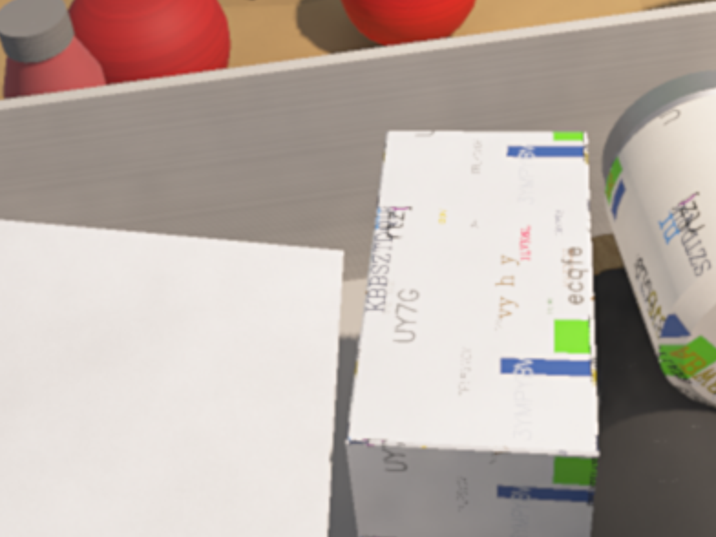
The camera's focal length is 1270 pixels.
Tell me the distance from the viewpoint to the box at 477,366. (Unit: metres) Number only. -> 0.353
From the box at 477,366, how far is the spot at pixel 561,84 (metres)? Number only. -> 0.166
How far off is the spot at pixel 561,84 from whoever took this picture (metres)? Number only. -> 0.481
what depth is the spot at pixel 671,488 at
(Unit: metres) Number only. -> 0.379
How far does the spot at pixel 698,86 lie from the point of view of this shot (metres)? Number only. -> 0.429
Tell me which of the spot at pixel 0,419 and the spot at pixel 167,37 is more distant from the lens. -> spot at pixel 167,37
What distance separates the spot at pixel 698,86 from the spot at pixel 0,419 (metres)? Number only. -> 0.250
